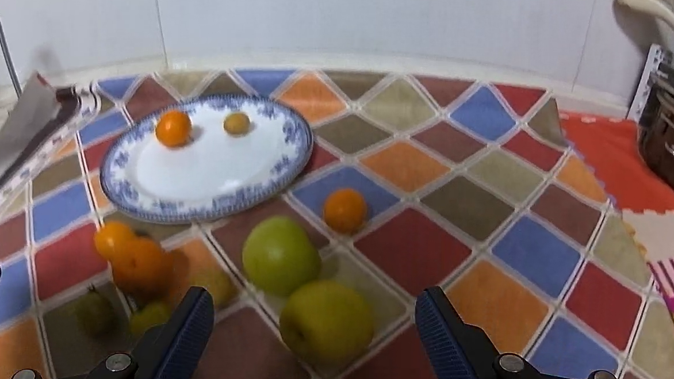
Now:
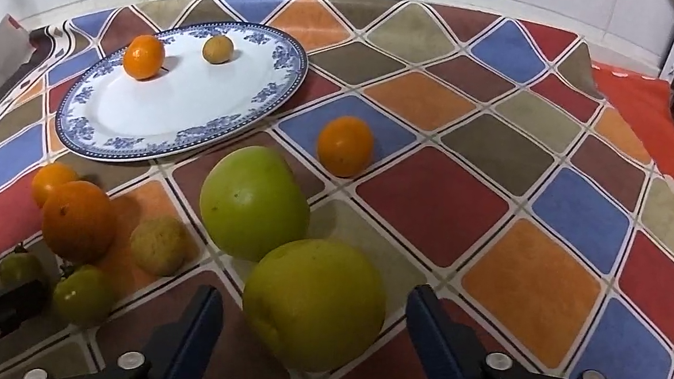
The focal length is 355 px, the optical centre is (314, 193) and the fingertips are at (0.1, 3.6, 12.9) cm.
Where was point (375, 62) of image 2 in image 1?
[368, 133]
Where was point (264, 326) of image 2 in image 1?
[294, 338]
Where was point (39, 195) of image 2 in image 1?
[106, 248]
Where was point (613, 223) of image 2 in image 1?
[564, 258]
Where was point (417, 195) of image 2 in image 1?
[400, 246]
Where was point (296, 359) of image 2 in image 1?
[315, 362]
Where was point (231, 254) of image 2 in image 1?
[266, 292]
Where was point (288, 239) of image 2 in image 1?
[307, 281]
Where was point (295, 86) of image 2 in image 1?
[304, 161]
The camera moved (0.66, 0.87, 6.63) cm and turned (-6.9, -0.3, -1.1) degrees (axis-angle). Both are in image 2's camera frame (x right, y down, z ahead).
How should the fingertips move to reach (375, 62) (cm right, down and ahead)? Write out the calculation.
Same point in image 1: (368, 133)
Lens distortion: too large to triangulate
Estimated depth ~ 30.1 cm
Right of the camera ~ 5.5 cm
Down from the camera ~ -11.8 cm
Offset = (right, down, depth) - fingertips = (5.5, -11.8, 30.1) - (0.1, 3.6, 12.9) = (5.4, -15.4, 17.2) cm
Between the fingers? no
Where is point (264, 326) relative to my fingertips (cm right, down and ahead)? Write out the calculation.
Same point in image 1: (294, 338)
Lens distortion: too large to triangulate
Estimated depth ~ 11.4 cm
Right of the camera ~ -1.7 cm
Down from the camera ~ 4.5 cm
Offset = (right, down, depth) - fingertips = (-1.7, 4.5, 11.4) - (0.1, 3.6, 12.9) = (-1.8, 0.9, -1.5) cm
Between the fingers? yes
